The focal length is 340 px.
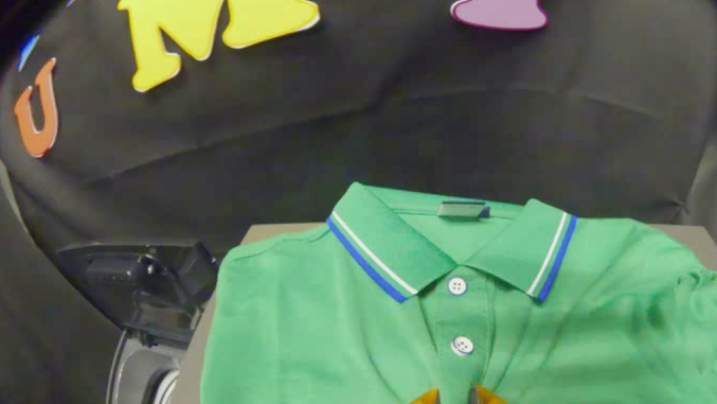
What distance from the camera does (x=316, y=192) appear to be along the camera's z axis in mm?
661

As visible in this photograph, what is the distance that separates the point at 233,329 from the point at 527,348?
0.523ft

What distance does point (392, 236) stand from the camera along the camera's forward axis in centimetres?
19.6

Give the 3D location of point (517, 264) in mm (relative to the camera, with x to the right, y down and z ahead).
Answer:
(82, 36, 161)

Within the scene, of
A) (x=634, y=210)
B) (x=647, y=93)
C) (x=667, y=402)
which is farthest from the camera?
(x=634, y=210)

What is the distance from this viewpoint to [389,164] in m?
0.602

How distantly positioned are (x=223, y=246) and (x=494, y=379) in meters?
0.796

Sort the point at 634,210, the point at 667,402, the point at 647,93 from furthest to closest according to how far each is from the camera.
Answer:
the point at 634,210
the point at 647,93
the point at 667,402

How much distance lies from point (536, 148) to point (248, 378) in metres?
0.554

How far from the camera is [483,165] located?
0.570 meters

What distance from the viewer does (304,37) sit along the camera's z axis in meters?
0.446

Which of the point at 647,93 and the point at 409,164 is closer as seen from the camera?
the point at 647,93

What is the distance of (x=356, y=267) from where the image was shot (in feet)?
0.639

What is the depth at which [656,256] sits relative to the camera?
14.4 centimetres

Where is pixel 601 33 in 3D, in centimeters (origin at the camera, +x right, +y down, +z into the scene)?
(31.3, -31.5, 34.9)

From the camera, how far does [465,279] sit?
0.165m

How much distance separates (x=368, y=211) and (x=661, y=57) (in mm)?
515

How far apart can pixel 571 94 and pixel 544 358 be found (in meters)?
0.488

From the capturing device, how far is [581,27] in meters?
0.358

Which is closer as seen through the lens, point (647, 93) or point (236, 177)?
point (647, 93)

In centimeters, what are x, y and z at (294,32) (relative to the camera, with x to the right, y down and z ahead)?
(-11.6, -28.9, 43.9)

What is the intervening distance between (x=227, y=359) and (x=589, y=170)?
0.608 metres

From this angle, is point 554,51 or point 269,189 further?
point 269,189
